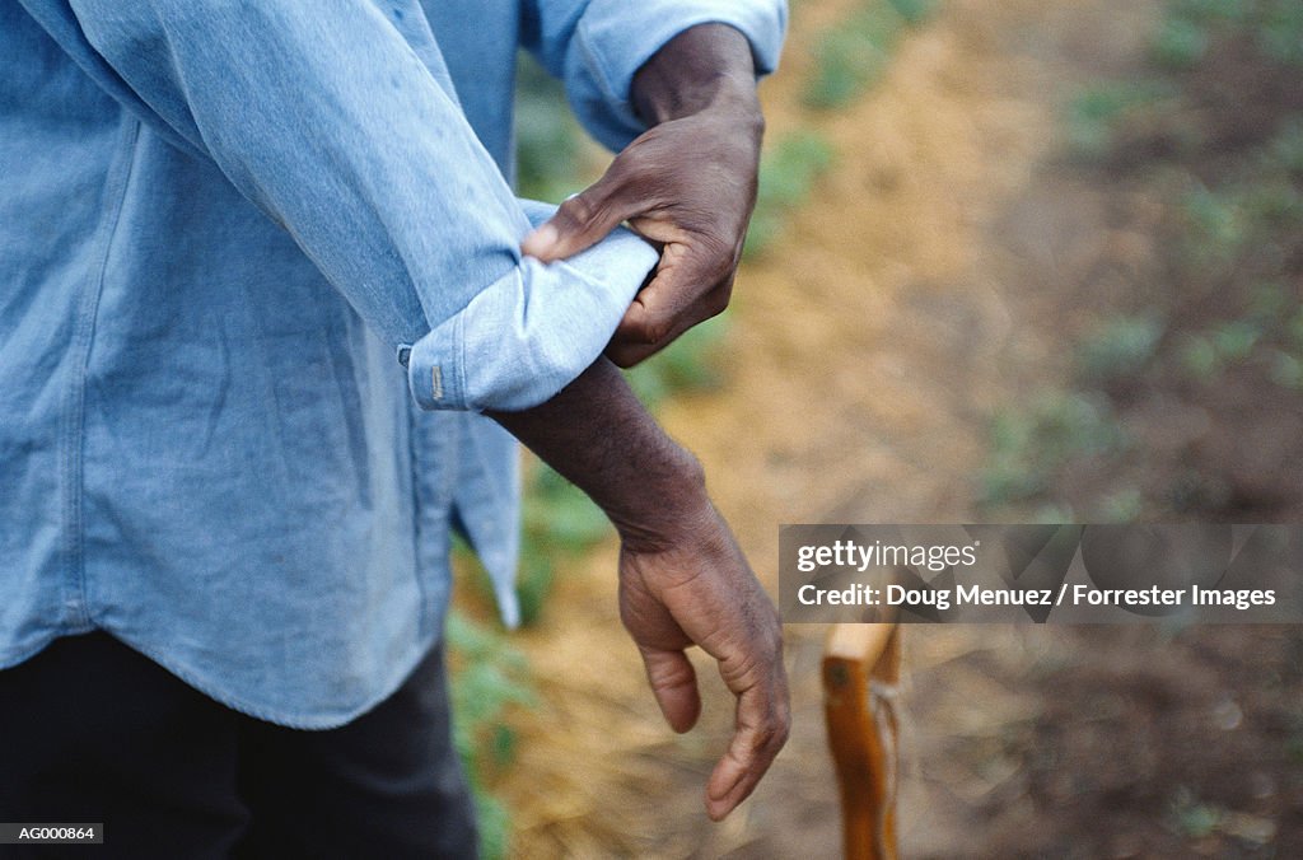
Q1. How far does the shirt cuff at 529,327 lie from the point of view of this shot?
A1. The shirt cuff at 529,327 lies at roughly 1032 millimetres from the camera.

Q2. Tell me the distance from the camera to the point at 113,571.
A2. The point at 113,571 lies at roughly 1153 millimetres from the camera.

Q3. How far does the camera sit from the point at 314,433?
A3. The camera is separated from the point at 314,433 by 1192 millimetres.

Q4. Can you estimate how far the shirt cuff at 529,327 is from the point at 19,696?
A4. A string stretched from the point at 19,696 to the shirt cuff at 529,327 would measure 400 millimetres.

